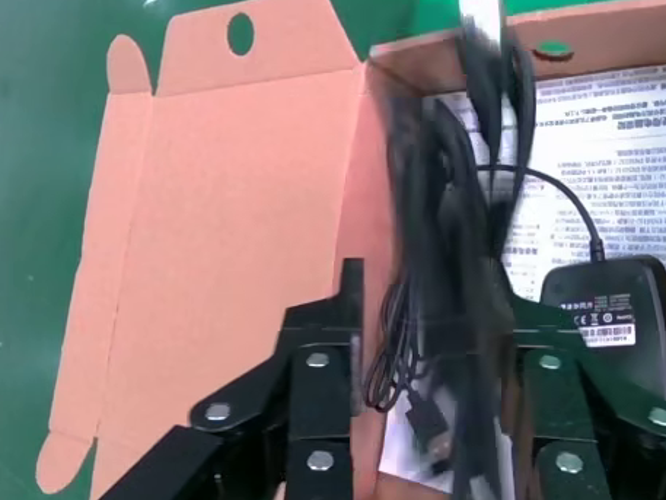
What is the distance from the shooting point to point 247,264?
355 mm

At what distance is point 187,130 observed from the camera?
41.1 centimetres

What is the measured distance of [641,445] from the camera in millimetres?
99

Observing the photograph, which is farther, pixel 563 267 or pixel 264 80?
pixel 264 80

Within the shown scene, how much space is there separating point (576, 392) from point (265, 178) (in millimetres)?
267

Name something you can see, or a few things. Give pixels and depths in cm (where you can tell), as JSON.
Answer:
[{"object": "mouse", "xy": [621, 327], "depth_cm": 22.6}, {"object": "data cable", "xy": [452, 204]}]

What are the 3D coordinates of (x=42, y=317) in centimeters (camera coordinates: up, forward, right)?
(-5.8, 56.2, -24.6)

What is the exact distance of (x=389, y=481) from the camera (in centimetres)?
31.2

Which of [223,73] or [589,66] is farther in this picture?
[223,73]

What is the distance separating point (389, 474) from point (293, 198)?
15.0 cm

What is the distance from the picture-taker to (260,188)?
35.7 cm

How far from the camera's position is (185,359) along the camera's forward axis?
1.242 ft

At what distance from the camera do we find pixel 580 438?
9.6 centimetres

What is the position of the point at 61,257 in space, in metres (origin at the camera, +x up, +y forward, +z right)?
(-0.006, 0.551, -0.226)

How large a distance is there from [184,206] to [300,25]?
0.424 feet

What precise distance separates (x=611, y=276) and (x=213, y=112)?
0.259 meters

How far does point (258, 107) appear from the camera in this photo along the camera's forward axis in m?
0.368
